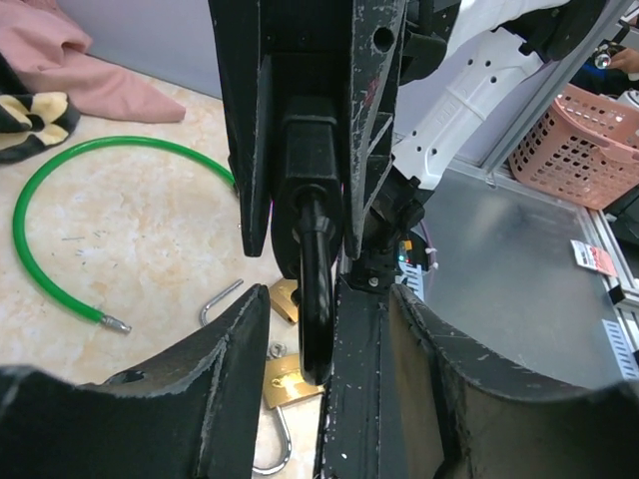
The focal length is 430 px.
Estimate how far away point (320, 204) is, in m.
0.138
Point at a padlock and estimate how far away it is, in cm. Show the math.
Position in the image: (289, 389)
Endpoints: (281, 357), (296, 402)
Size in the image = sqrt((296 - 281)^2 + (402 - 357)^2) = 47 px
Real size ≈ 5.1 cm
Distance from the camera = focal length * real size / size in the image = 430 * 5.1 / 47 = 46.7 cm
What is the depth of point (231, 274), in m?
0.556
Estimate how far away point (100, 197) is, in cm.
56.5
